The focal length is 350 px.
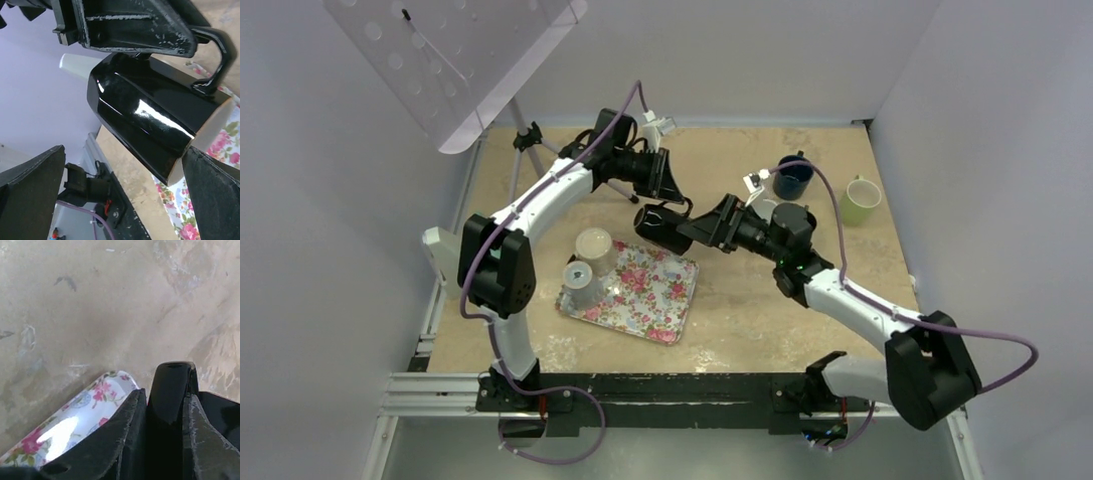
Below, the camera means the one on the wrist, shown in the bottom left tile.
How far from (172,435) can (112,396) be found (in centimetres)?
22.0

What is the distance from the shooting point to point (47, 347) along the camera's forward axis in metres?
0.309

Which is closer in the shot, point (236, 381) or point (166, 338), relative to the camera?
point (166, 338)

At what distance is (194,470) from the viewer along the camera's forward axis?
69mm

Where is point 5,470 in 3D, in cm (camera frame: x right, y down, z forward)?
(-1.1, 1.1, 3.7)

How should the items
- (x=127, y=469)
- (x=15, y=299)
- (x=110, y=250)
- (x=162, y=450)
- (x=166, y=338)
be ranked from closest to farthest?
(x=127, y=469) < (x=162, y=450) < (x=15, y=299) < (x=110, y=250) < (x=166, y=338)

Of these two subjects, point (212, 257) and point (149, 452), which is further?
point (212, 257)

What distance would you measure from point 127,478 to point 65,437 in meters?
0.240

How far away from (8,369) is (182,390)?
19.3cm

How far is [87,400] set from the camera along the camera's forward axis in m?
0.327

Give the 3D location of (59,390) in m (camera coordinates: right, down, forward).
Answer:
(-0.051, 0.026, 0.316)

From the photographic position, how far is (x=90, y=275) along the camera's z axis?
325 mm

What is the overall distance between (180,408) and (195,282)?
0.964ft

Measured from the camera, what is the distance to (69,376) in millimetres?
321

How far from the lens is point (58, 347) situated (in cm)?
31.4

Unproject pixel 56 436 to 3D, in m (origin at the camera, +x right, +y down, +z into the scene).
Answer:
(-0.052, 0.065, 0.314)

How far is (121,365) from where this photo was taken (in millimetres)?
347

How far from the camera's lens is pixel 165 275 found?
0.368m

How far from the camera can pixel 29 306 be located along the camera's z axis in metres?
0.299

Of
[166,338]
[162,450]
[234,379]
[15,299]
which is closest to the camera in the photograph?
[162,450]

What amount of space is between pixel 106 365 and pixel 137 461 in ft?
0.785

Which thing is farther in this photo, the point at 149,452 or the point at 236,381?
the point at 236,381
